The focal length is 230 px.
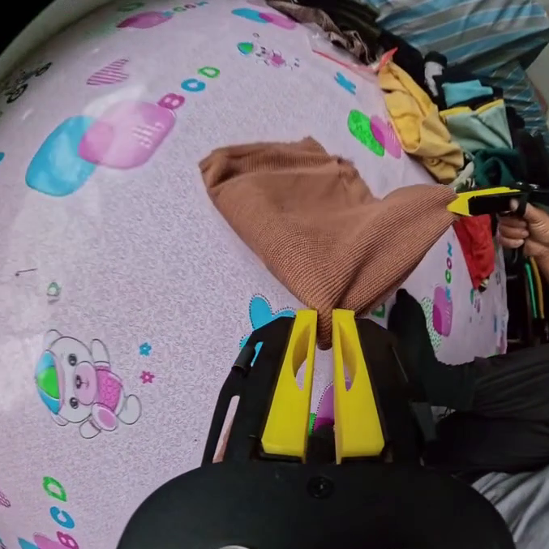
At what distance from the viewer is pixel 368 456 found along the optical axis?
0.162 feet

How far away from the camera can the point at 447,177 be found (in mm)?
551

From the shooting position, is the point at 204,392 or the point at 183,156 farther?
the point at 183,156

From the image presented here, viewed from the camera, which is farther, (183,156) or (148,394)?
(183,156)

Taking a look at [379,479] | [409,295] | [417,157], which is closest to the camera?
[379,479]

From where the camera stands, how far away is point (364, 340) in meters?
0.09

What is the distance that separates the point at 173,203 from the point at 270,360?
0.25 meters

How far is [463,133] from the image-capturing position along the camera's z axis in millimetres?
542

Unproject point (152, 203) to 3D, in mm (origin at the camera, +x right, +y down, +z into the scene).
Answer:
(-148, -89, 256)

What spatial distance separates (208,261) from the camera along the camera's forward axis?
271mm

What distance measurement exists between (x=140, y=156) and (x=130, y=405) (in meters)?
0.30

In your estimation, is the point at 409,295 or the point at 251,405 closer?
the point at 251,405

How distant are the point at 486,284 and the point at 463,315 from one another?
23.7cm

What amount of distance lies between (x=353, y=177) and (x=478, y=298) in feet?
2.31

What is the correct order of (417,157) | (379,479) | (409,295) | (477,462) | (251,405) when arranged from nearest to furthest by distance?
1. (379,479)
2. (251,405)
3. (477,462)
4. (409,295)
5. (417,157)

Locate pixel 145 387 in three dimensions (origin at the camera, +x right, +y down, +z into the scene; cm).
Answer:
(-14.7, 11.5, 21.3)

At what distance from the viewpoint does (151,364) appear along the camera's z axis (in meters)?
0.22

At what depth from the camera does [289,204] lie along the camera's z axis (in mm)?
291

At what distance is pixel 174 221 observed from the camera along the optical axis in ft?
0.86

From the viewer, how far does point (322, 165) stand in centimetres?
33.6

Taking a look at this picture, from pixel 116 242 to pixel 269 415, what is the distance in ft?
0.85

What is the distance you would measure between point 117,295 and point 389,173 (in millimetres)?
558

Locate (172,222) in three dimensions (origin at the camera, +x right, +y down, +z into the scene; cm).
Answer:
(-12.2, -6.4, 26.2)
